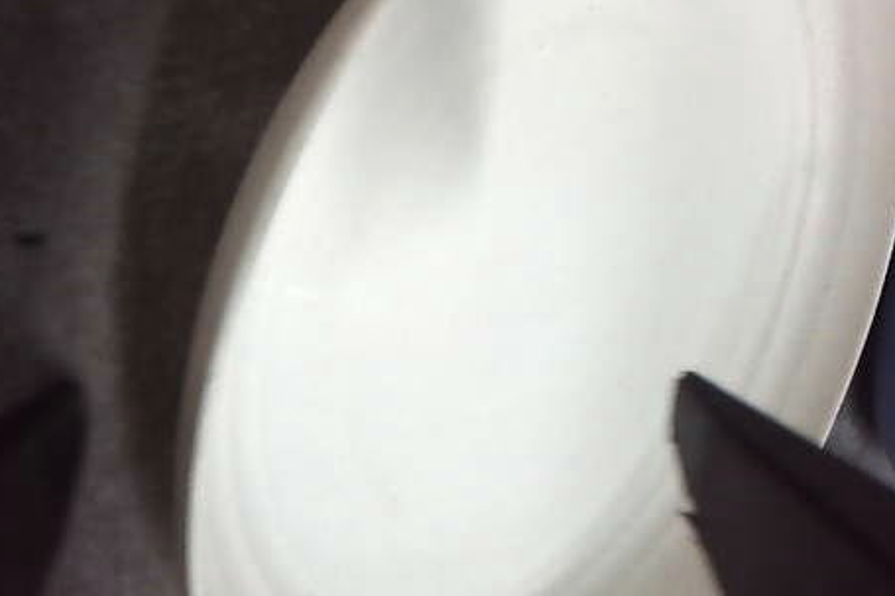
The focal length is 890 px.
the white plate at (563,248) distance to camera ... 187 mm
the white plate at (563,248) left/right of gripper ... right
